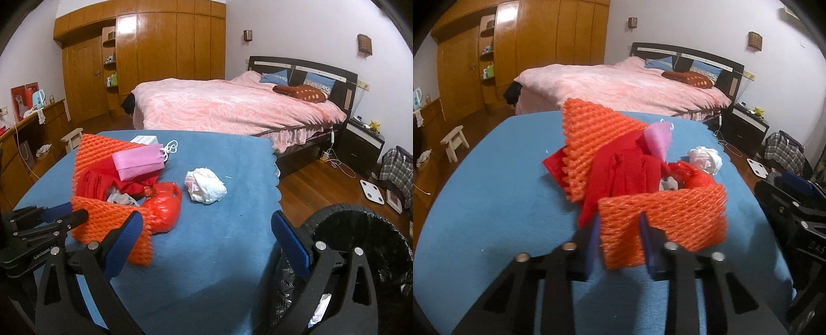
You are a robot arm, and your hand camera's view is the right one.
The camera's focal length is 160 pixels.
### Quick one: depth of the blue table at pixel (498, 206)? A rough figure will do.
6in.

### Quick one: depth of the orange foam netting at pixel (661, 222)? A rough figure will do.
5in.

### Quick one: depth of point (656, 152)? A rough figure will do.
6in.

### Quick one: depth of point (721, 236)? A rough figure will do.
5in.

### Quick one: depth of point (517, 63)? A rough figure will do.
67in.

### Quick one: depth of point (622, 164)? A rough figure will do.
5in.

